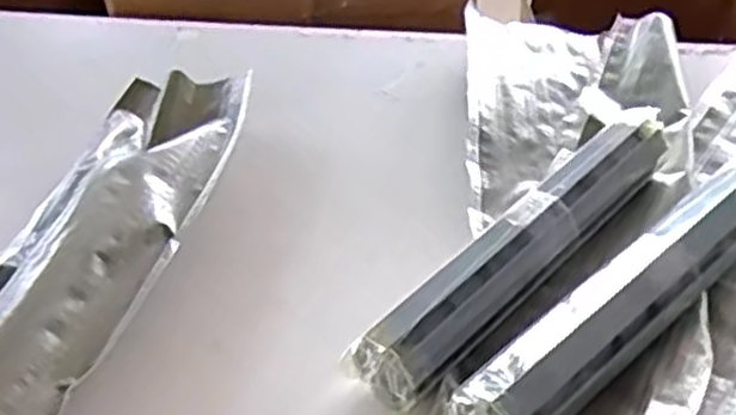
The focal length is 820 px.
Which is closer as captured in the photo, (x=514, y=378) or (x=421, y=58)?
(x=514, y=378)

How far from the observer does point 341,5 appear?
136.3 cm

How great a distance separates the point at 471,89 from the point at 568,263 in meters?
0.289

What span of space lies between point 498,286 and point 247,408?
0.255 m

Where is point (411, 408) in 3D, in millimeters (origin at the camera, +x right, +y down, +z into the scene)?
(37, 174, 710)

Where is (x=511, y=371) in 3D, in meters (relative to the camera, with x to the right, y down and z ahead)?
(0.116, 0.132, 0.668)

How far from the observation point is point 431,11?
4.548 feet

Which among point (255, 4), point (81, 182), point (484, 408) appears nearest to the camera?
point (484, 408)

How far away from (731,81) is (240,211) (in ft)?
2.207

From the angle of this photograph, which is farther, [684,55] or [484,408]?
[684,55]

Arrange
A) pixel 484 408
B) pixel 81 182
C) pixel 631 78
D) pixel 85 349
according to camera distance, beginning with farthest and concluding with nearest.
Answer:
pixel 631 78 → pixel 81 182 → pixel 85 349 → pixel 484 408

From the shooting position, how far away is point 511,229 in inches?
31.12

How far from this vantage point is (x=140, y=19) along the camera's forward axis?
1333mm

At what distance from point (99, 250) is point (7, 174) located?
55.5 cm

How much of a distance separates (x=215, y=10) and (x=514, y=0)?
1.059 m

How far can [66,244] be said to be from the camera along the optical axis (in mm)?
758

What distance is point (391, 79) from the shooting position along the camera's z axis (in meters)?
1.132

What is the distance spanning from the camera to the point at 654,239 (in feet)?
2.598

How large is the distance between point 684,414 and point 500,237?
0.722 ft

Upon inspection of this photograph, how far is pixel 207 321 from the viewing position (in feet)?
2.539

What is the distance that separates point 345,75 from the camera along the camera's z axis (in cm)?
111.4

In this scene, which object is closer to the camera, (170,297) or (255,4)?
(170,297)

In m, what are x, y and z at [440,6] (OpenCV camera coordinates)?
(0.120, -0.337, 1.383)
